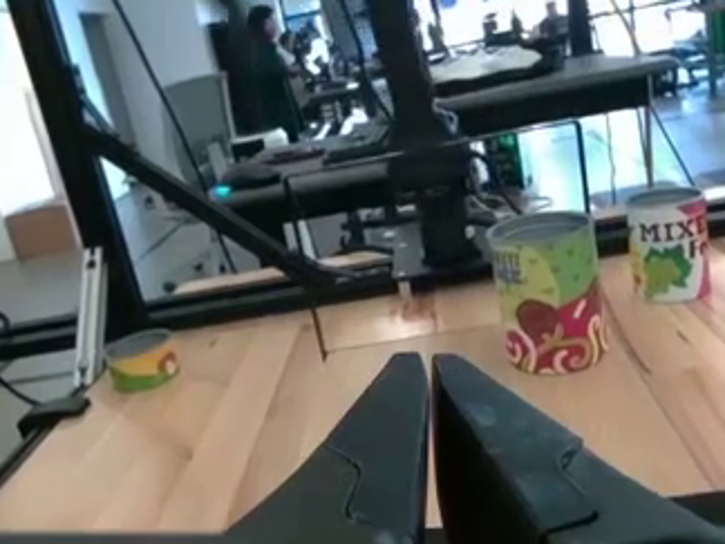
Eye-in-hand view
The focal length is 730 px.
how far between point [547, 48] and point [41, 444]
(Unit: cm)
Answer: Approximately 110 cm.
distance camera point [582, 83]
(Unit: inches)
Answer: Approximately 43 in.
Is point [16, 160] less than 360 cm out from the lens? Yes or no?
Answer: No.
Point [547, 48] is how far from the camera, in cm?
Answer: Approximately 133 cm.
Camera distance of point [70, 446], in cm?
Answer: Approximately 58 cm.
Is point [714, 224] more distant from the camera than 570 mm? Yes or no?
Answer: Yes.
